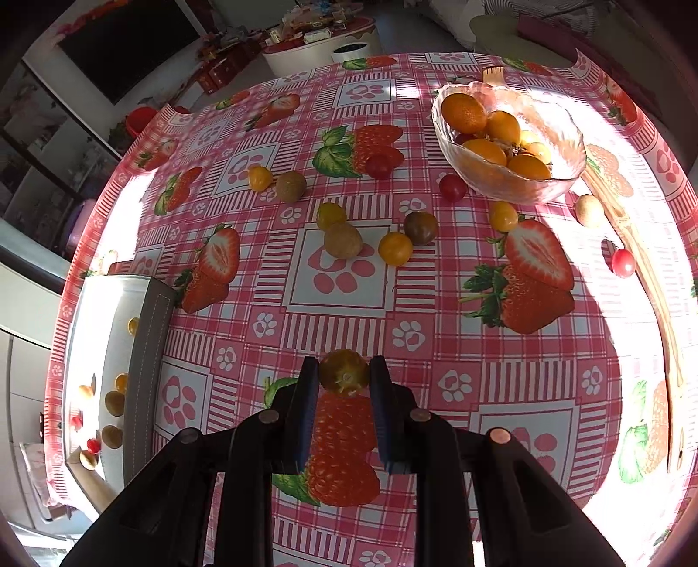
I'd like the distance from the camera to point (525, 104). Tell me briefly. I'd estimate 145 mm.
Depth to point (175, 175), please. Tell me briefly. I'd say 312 mm.
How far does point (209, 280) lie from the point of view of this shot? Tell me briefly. About 211 mm.
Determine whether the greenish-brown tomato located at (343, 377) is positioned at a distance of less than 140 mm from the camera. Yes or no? Yes
